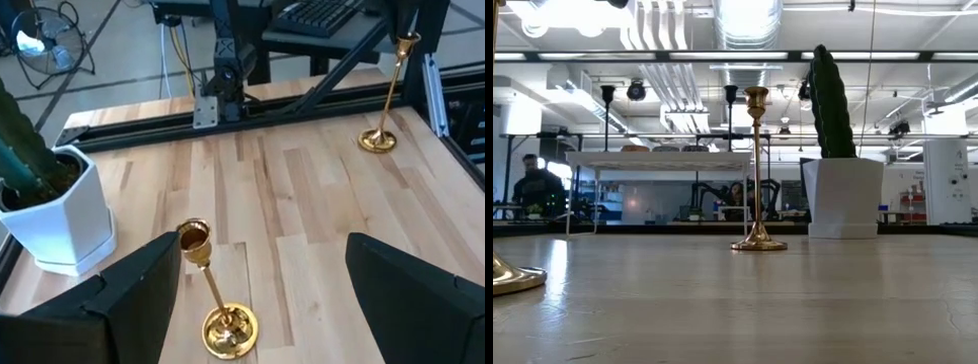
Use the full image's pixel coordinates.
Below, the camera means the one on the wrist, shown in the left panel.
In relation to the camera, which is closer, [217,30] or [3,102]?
[3,102]

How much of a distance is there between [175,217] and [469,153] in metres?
0.677

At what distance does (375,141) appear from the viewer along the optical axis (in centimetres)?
62.3

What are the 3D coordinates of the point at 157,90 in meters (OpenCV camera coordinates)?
(-0.681, -0.733, 2.722)

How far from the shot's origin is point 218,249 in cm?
49.6

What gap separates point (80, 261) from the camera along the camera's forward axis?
0.476 metres

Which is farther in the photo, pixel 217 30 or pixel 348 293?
pixel 217 30

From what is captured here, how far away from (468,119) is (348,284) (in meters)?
0.511

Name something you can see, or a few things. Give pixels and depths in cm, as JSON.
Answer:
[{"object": "table", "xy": [336, 168], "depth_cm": 59.4}, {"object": "mid-table holder", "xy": [222, 306], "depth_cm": 36.6}]

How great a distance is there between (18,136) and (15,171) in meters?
0.045

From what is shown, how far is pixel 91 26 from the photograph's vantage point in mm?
3985

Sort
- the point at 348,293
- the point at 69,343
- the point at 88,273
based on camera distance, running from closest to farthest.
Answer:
1. the point at 69,343
2. the point at 348,293
3. the point at 88,273

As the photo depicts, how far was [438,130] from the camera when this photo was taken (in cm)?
62.6

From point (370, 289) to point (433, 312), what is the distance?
0.93 inches

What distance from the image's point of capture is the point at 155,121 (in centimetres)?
73.9

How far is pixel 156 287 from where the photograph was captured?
0.082 m

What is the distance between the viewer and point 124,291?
66 mm

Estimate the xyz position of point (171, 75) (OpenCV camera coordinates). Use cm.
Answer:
(-60.5, -90.1, 288.3)
